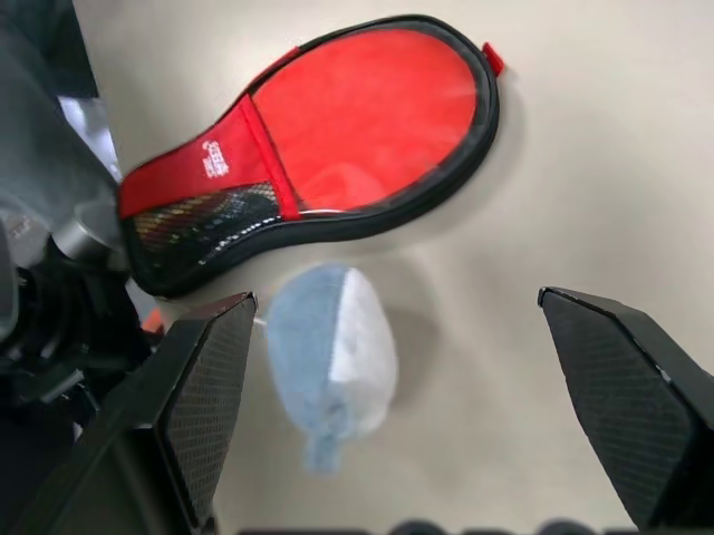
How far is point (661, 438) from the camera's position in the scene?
6.5 centimetres

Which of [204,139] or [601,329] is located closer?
[601,329]

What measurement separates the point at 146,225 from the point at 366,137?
0.517 feet

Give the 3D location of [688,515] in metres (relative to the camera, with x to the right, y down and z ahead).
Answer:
(0.047, 0.035, 0.061)

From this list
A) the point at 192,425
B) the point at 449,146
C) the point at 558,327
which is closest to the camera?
the point at 192,425

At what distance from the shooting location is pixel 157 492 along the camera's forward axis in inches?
2.43

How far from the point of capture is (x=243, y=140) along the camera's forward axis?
299mm

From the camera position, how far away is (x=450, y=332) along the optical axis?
0.240 metres

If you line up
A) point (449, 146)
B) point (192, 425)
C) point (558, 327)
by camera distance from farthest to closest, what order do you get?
point (449, 146) → point (558, 327) → point (192, 425)

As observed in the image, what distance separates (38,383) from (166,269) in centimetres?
17.5

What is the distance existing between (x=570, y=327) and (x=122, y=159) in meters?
0.361

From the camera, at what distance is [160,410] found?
59 millimetres

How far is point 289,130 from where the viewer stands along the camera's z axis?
297 millimetres

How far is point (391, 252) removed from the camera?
26.4cm

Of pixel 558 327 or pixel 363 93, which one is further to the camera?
pixel 363 93

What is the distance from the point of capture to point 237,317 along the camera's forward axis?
9.2cm

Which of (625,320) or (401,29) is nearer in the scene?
(625,320)

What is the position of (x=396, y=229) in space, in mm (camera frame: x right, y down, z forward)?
(27, -23, 267)

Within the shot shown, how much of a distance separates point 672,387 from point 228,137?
0.294 metres

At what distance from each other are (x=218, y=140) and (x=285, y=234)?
0.091m

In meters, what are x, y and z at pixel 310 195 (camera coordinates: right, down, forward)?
(-0.025, -0.044, 0.272)

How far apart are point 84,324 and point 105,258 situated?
7.1cm

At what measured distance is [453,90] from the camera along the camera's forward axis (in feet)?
0.916
